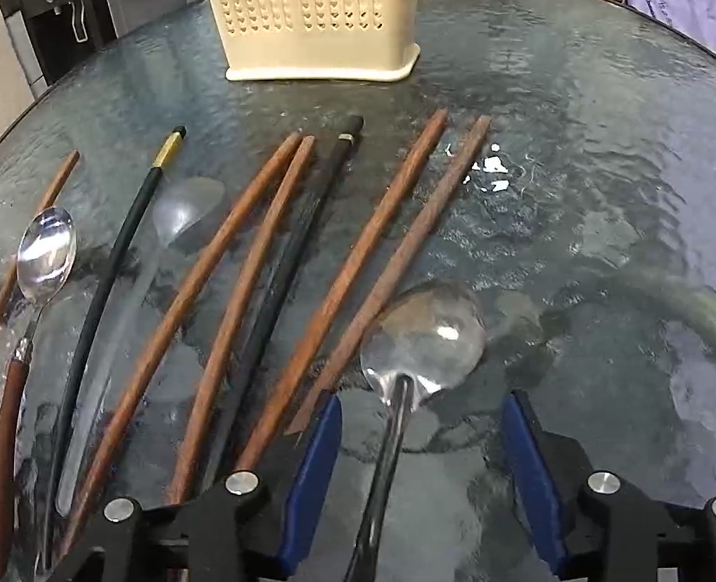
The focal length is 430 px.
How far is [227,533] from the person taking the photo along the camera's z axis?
6.5cm

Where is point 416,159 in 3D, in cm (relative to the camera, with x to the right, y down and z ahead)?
(2.6, -6.1, 19.3)

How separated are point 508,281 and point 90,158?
276 mm

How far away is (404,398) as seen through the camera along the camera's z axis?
0.120 meters

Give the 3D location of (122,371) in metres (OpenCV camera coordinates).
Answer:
(-0.092, 0.030, 0.148)

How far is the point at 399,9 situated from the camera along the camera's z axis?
0.704 ft

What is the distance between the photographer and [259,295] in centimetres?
16.1

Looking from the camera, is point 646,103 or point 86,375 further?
point 646,103

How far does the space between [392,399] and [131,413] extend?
9.4 centimetres

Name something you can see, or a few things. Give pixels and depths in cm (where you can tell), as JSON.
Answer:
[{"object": "all-metal spoon", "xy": [421, 341], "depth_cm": 13.0}, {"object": "clear plastic spoon", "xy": [182, 214]}]

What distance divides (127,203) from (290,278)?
119 millimetres

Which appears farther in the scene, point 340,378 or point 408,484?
point 340,378

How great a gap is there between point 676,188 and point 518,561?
7.80 inches

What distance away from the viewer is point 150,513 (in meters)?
0.074

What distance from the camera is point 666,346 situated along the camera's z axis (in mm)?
131

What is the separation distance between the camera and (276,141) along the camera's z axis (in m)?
0.223

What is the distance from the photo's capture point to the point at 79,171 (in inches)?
9.50

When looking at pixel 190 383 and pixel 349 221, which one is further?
pixel 349 221
